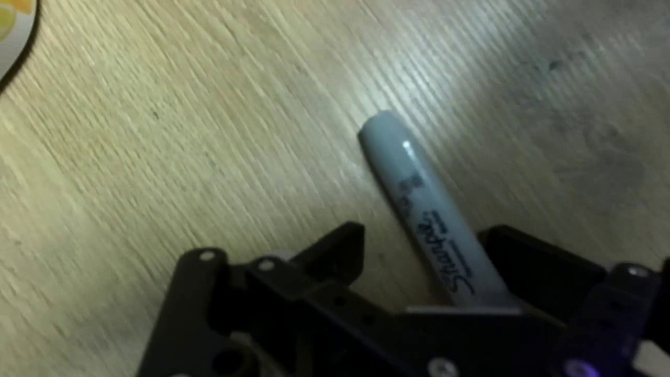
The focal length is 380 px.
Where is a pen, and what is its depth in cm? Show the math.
Pixel: (434, 214)
Endpoints: (409, 232), (456, 204)
Span in the image = sqrt((456 - 409)^2 + (232 - 204)^2) = 55 px
Real span: about 2.0 cm
Distance = focal length * real span / span in the image = 380 * 2.0 / 55 = 13.8 cm
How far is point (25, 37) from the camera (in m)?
0.148
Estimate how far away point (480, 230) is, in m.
0.151
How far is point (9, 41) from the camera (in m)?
0.143
